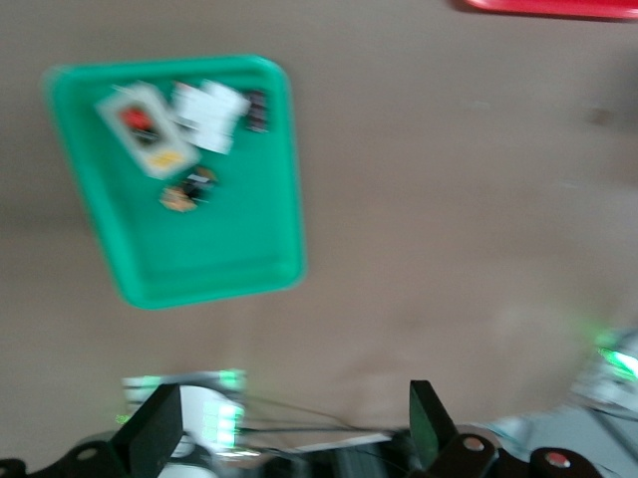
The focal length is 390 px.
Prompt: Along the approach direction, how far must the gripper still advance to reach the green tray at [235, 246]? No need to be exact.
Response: 42 cm

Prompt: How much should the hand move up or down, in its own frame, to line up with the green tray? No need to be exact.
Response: 2 cm up

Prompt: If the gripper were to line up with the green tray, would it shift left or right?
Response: left

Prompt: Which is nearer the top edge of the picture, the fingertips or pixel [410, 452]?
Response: the fingertips

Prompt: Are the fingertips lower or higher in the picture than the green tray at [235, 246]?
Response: lower

